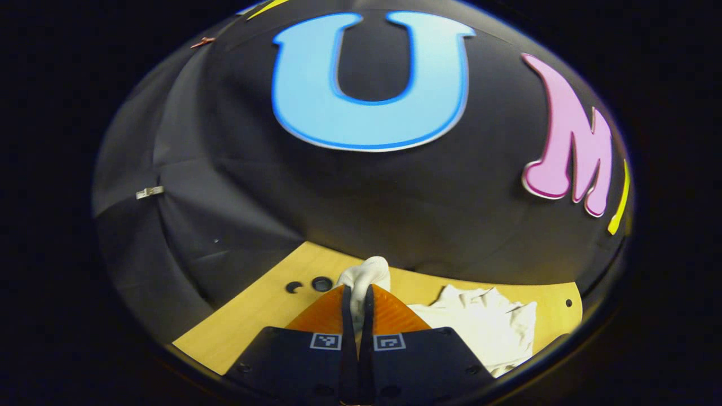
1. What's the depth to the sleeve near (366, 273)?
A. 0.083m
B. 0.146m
B.
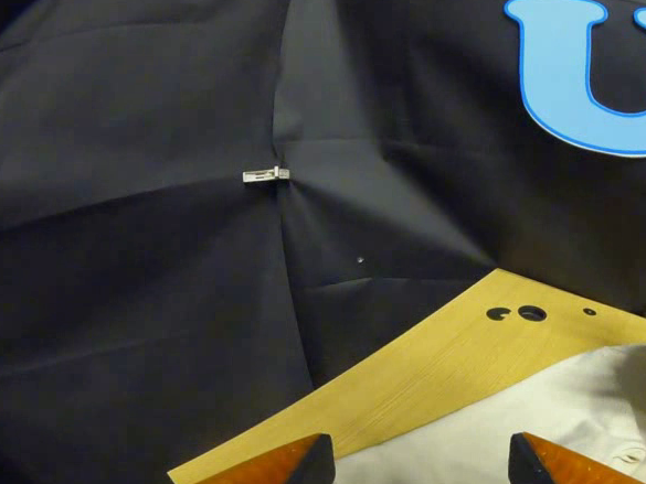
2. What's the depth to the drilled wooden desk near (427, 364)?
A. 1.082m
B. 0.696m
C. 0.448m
C.
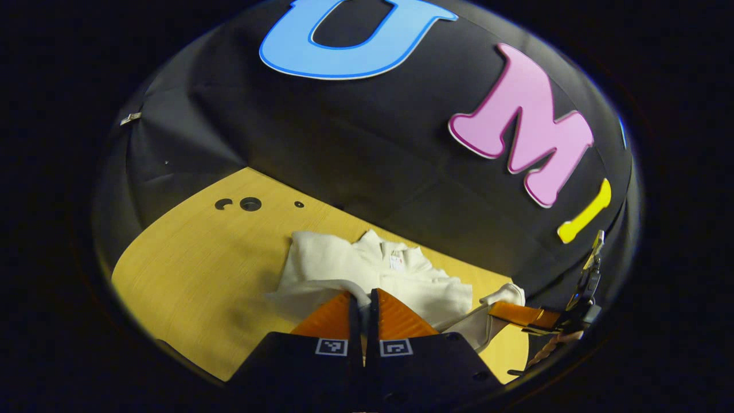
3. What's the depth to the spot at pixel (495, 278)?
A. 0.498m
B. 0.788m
A.
